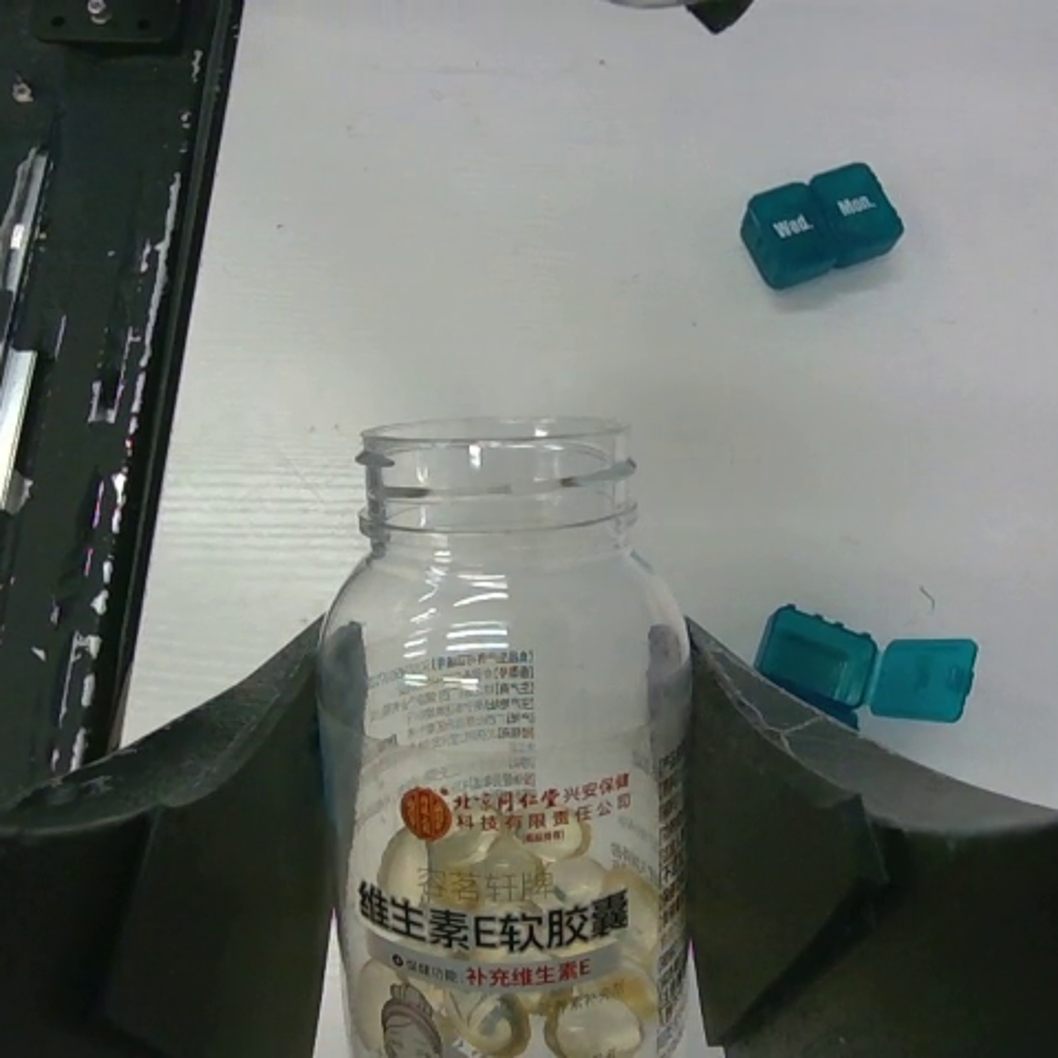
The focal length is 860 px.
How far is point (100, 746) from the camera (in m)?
0.318
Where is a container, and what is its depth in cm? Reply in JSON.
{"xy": [505, 677], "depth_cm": 9.6}
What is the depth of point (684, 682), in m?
0.113
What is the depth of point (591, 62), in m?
0.404
